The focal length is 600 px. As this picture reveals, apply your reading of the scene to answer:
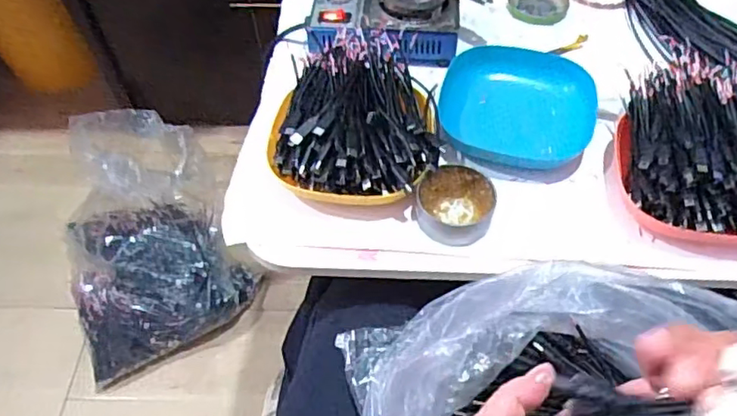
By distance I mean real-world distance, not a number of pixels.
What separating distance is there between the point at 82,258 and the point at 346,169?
0.721m

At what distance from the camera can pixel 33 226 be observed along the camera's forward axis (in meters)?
1.121

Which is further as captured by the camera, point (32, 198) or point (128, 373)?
point (32, 198)

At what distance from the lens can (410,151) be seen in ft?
1.556

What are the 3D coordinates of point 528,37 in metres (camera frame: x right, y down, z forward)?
(0.170, -0.181, 0.631)

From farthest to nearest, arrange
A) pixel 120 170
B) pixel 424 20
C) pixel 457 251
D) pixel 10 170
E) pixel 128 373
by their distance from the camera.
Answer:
pixel 10 170 → pixel 128 373 → pixel 120 170 → pixel 424 20 → pixel 457 251

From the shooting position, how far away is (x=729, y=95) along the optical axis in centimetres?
50.8

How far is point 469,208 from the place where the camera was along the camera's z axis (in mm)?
501

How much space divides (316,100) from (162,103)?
0.765 meters

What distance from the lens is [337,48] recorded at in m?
0.548

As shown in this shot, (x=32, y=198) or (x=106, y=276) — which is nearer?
(x=106, y=276)

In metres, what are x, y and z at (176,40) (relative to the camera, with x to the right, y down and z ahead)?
(-0.329, -0.287, 1.033)

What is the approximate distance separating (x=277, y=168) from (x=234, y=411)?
1.863 feet

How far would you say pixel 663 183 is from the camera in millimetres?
447

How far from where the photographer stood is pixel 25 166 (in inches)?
44.71

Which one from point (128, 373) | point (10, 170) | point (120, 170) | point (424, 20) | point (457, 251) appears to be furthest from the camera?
point (10, 170)

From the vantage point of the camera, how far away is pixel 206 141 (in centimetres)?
106.0

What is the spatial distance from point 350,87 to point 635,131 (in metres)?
0.244

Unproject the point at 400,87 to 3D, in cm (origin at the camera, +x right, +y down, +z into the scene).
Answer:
(2.9, -10.8, 53.3)

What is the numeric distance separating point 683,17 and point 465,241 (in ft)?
1.179

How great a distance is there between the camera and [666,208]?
17.67 inches

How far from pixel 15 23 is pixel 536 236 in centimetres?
123.8
